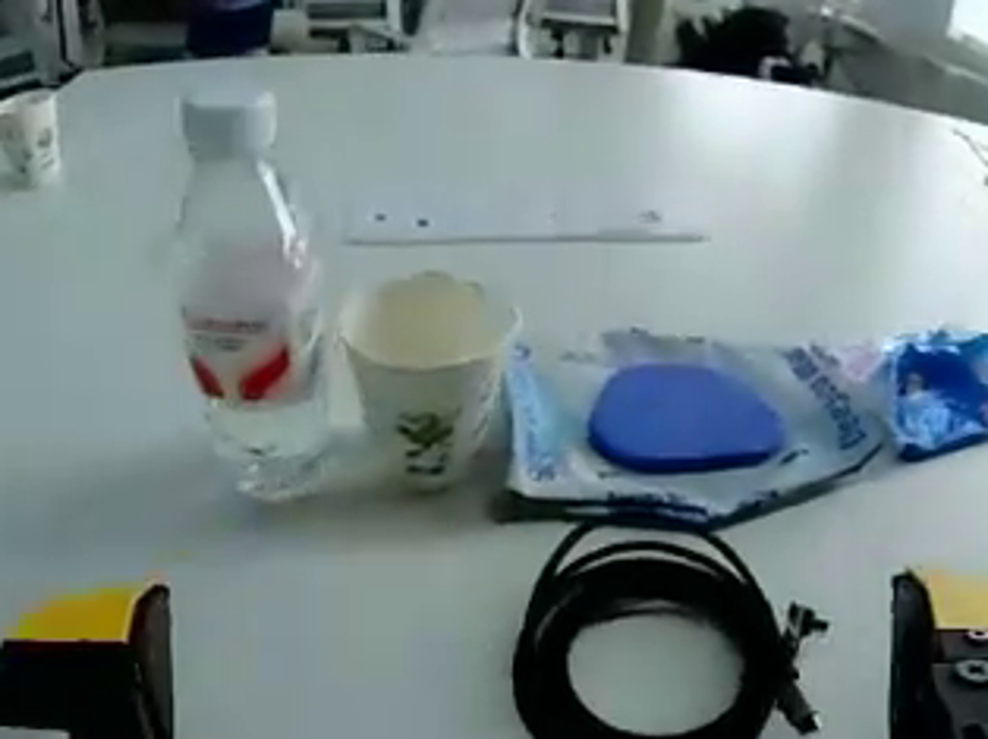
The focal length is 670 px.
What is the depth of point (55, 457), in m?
0.28
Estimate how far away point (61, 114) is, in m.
0.70
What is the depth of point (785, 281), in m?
0.50
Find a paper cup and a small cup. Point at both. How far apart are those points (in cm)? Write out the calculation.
Paper cup: pixel (429, 334), depth ≈ 29.4 cm
Small cup: pixel (23, 114), depth ≈ 48.1 cm
Difference across the image ≈ 46.0 cm
Depth difference = 48.1 - 29.4 = 18.7 cm
Straight-line distance = √(difference across the image² + depth difference²) = √(46.0² + 18.7²) = 49.7 cm
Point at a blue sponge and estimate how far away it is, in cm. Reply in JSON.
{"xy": [668, 419], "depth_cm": 33.6}
